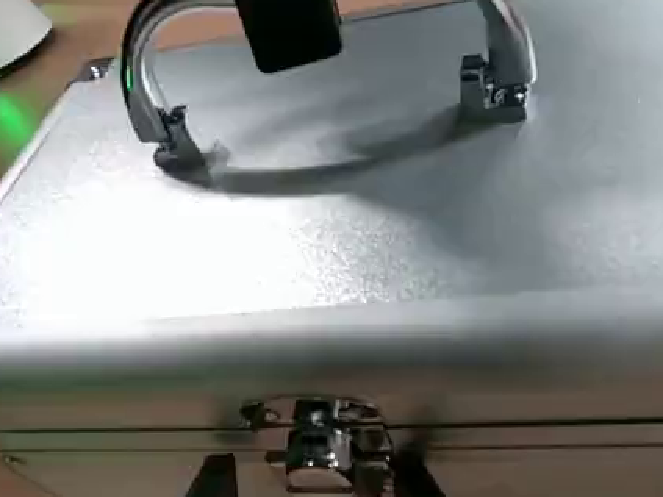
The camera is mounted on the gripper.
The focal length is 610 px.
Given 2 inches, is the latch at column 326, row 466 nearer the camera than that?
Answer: no
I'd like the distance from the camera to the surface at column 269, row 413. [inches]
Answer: about 5.5 inches
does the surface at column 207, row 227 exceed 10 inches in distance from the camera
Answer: no
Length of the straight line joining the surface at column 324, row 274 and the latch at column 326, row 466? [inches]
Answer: about 1.7 inches
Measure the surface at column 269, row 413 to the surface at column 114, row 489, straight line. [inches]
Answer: about 3.5 inches
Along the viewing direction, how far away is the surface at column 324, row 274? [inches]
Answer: about 5.4 inches
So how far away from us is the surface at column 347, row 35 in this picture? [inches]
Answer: about 8.2 inches
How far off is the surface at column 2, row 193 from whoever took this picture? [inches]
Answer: about 7.9 inches
